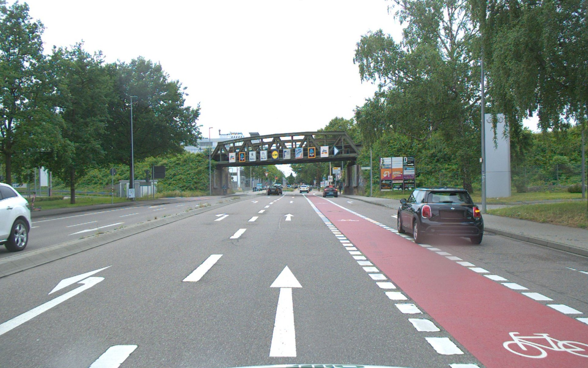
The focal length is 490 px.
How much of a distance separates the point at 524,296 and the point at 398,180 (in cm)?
4557

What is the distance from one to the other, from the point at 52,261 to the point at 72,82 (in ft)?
125

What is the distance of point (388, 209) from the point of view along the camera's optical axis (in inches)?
1191

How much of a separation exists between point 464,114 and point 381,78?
25.0 feet

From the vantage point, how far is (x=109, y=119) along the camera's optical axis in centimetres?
4655

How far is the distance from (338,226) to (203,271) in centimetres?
966

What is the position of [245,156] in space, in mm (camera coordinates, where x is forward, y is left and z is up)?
(78879, 8560, 3742)

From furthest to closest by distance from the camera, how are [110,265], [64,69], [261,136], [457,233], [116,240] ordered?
[261,136] > [64,69] > [116,240] > [457,233] > [110,265]

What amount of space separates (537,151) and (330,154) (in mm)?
27904

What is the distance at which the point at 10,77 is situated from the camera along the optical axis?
1378 inches

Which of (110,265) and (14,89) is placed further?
(14,89)

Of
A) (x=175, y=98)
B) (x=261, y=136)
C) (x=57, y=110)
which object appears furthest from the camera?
(x=261, y=136)

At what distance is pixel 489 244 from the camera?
12.2m

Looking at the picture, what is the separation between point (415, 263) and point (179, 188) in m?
69.1

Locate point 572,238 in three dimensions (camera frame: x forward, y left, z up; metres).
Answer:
(12.73, -7.05, -1.41)

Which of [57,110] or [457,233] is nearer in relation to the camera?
[457,233]

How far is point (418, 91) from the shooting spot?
36458 millimetres

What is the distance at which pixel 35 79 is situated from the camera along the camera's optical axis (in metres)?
34.5

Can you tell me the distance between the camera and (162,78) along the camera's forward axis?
180 ft

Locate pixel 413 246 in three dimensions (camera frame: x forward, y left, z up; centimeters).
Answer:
(1225, -284, -155)

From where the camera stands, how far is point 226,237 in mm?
14183

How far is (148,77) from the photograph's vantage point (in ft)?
169
